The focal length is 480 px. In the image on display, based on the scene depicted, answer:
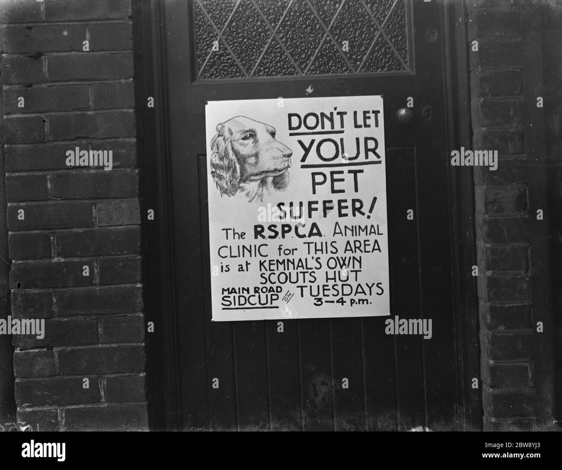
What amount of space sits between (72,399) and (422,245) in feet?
6.05

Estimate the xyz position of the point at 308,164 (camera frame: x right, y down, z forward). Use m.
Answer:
(0.13, -0.35, 2.37)

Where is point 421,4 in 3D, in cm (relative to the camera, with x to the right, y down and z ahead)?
(69, -114, 238)

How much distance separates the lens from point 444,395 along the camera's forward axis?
2.42 m

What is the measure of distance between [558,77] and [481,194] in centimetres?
67

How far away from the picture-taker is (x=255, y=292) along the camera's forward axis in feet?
7.86

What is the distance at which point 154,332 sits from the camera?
239 cm

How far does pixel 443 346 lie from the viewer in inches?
95.0

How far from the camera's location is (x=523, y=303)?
228cm

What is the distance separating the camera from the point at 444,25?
2375 millimetres

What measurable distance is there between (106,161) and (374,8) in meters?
1.51

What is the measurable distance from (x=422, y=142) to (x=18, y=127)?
1.93 metres

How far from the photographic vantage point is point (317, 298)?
2.39 meters

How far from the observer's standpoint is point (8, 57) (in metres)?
2.23

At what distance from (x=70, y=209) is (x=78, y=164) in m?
0.21

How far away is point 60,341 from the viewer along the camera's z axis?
2264 millimetres

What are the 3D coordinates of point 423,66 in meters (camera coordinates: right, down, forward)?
(0.71, -0.84, 2.39)

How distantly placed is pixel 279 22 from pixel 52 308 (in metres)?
1.76
